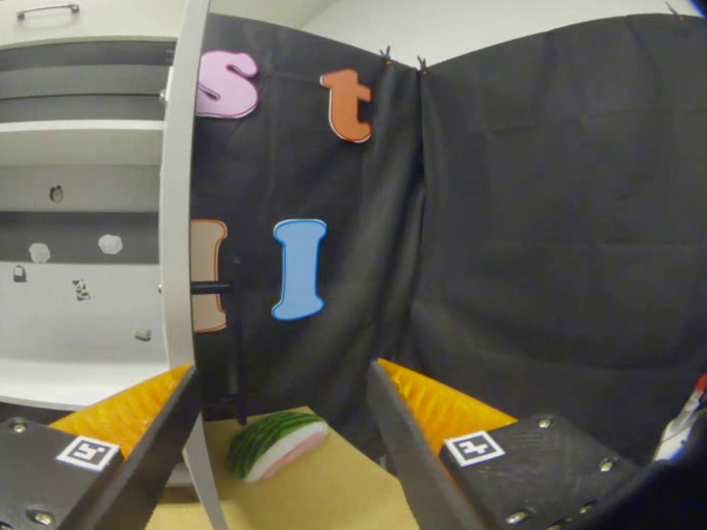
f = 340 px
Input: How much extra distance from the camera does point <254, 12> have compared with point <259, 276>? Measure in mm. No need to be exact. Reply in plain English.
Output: Seen from the camera, point <254, 12> lies further off than point <259, 276> by about 833 millimeters.
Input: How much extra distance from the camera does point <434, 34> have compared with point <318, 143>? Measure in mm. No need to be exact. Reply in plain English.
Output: Seen from the camera, point <434, 34> lies further off than point <318, 143> by about 261 millimeters.
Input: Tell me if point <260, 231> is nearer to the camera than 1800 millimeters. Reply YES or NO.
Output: YES
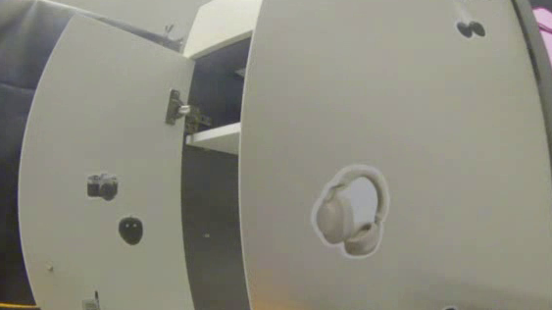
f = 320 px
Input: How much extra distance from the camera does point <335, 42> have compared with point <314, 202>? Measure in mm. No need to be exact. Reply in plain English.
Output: Seen from the camera, point <335, 42> lies further off than point <314, 202> by about 24 millimeters.
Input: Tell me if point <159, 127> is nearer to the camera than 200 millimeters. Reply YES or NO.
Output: NO
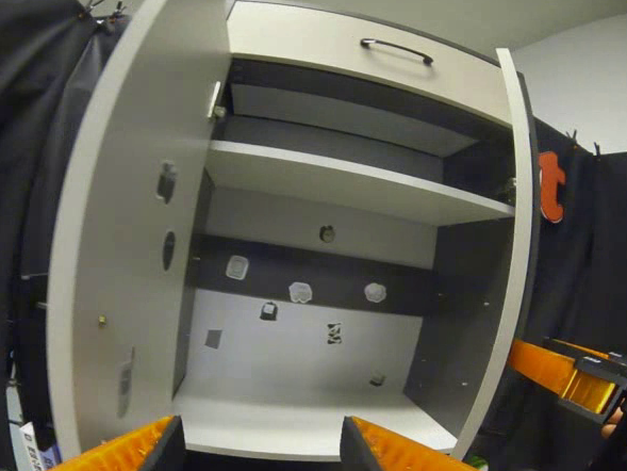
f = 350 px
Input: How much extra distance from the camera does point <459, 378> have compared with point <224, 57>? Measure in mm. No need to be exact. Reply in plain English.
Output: Seen from the camera, point <459, 378> lies further off than point <224, 57> by about 138 millimeters.
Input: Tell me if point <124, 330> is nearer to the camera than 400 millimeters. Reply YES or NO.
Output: YES
